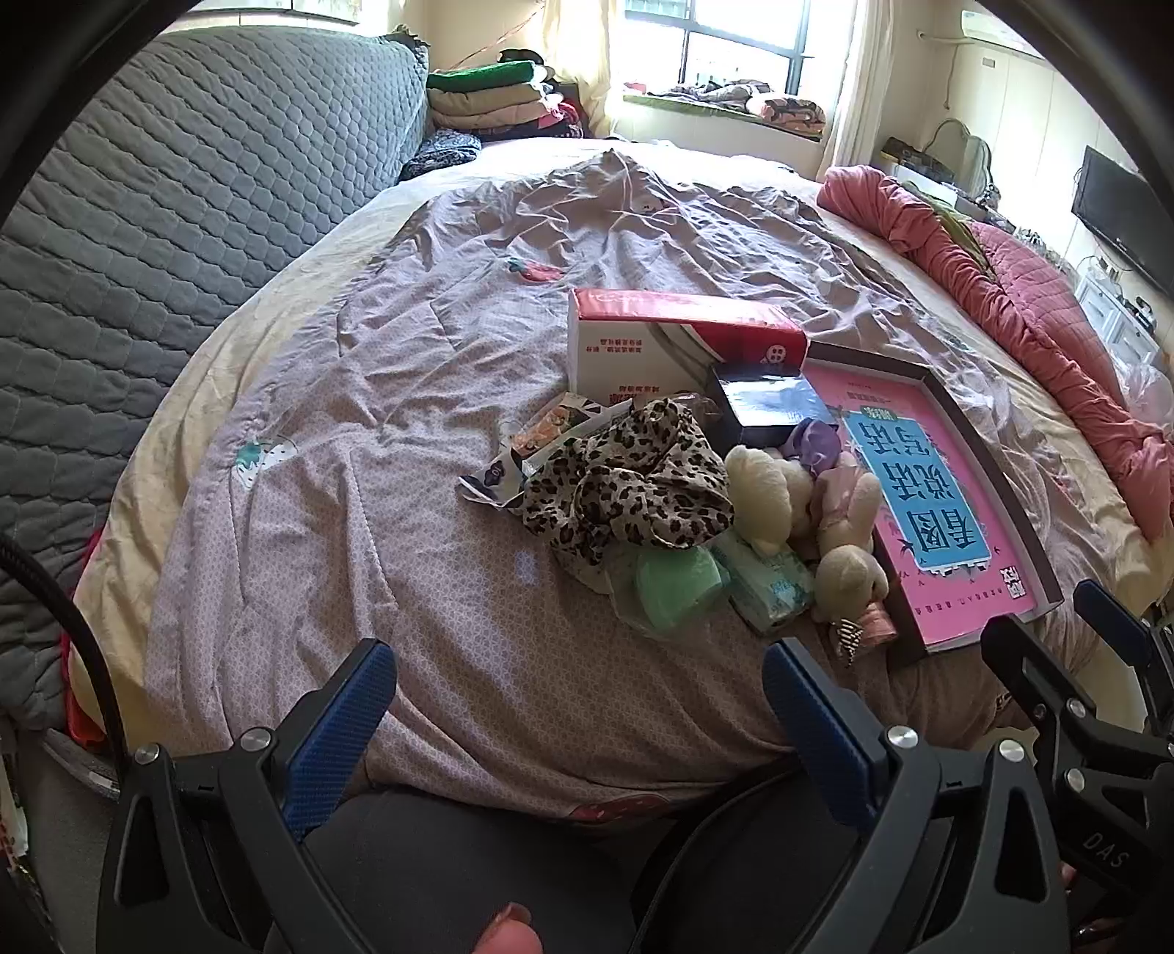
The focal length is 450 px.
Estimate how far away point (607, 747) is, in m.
0.201
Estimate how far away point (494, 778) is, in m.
0.191
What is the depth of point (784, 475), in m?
0.238
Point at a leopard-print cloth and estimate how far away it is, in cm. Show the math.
Pixel: (650, 478)
Endpoints: (540, 537), (715, 453)
Size in the image = sqrt((715 - 540)**2 + (537 - 453)**2) = 194 px
Actual size ~ 9.9 cm
Depth = focal length * actual size / size in the image = 450 * 9.9 / 194 = 23.0 cm
